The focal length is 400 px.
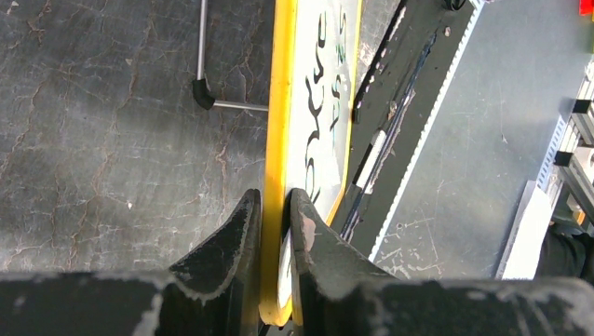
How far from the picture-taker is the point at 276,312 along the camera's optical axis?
0.437 ft

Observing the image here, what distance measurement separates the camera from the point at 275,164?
0.404 ft

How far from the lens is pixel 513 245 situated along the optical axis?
2.290ft

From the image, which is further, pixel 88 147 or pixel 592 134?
pixel 592 134

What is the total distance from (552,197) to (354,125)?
0.57 m

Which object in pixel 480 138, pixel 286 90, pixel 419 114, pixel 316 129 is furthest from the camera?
pixel 480 138

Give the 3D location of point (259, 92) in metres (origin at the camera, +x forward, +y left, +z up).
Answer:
(0.350, 0.034, 0.066)

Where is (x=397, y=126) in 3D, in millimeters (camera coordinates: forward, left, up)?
(469, -115, 49)

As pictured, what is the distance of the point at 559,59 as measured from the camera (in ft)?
2.33

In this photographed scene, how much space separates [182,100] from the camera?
1.015ft

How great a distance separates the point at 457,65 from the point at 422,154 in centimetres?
12.9

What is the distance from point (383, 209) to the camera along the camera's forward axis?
48.0 cm

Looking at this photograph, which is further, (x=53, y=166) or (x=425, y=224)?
(x=425, y=224)

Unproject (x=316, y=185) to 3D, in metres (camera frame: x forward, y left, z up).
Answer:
(0.198, -0.009, -0.008)

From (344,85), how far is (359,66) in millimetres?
145

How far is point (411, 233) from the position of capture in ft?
1.72

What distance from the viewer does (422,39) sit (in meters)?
0.47

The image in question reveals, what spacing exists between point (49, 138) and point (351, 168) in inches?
11.33

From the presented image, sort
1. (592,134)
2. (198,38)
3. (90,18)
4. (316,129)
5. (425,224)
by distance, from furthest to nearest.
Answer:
1. (592,134)
2. (425,224)
3. (198,38)
4. (90,18)
5. (316,129)

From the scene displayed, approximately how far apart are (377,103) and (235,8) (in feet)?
0.64

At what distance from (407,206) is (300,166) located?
15.22 inches

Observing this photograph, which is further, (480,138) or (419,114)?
(480,138)

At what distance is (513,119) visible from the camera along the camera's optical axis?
64.1 cm
